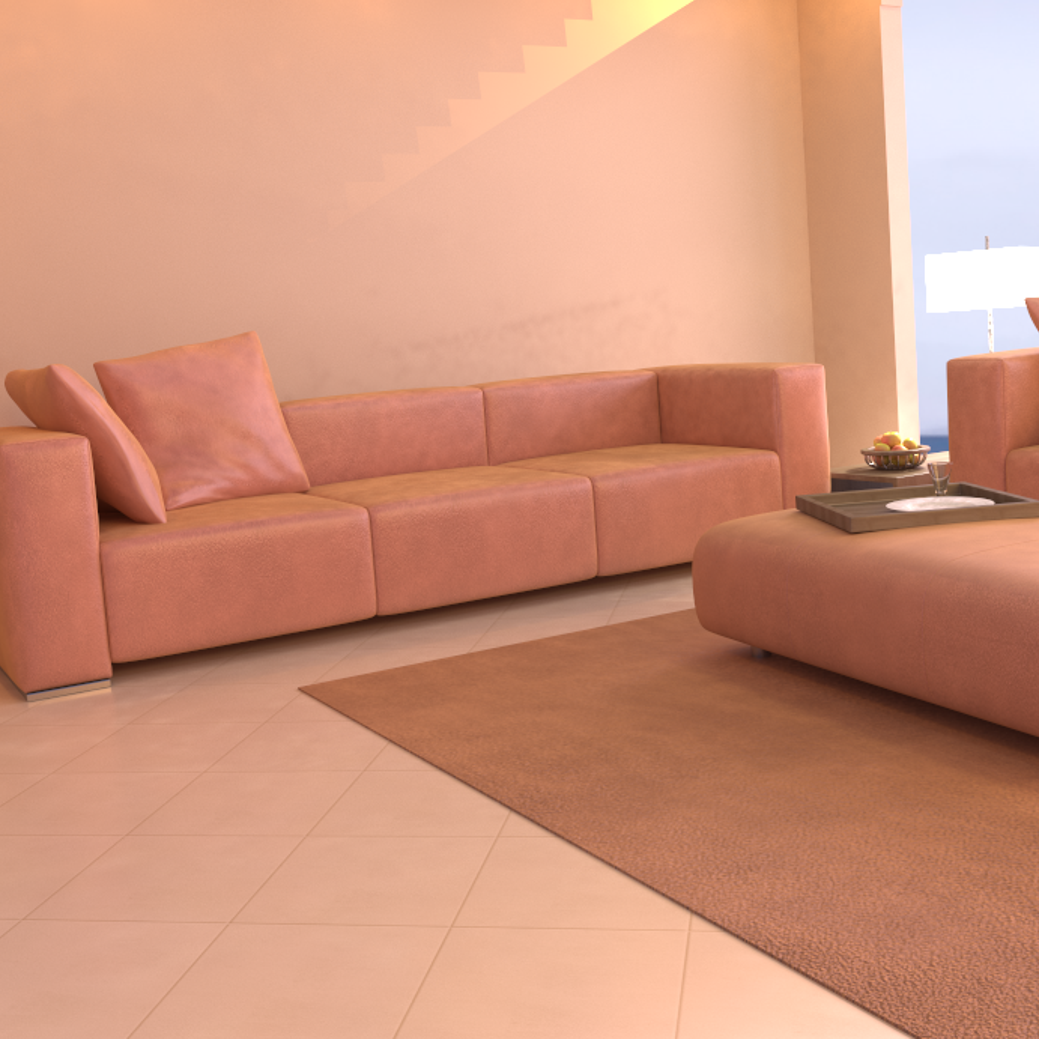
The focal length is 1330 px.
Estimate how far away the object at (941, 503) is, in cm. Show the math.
Opposite edges: (887, 507), (991, 499)
Actual span: about 24.3 cm
Apparent span = sqrt((991 - 887)^2 + (507 - 499)^2) = 104 px
Distance from the camera = focal length * actual span / apparent span = 1330 * 24.3 / 104 = 310.8 cm
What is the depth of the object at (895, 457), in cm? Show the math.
Opposite edges: (861, 454), (930, 450)
Actual span: about 24.3 cm
Apparent span = sqrt((930 - 861)^2 + (454 - 450)^2) = 69 px
Distance from the camera = focal length * actual span / apparent span = 1330 * 24.3 / 69 = 468.4 cm
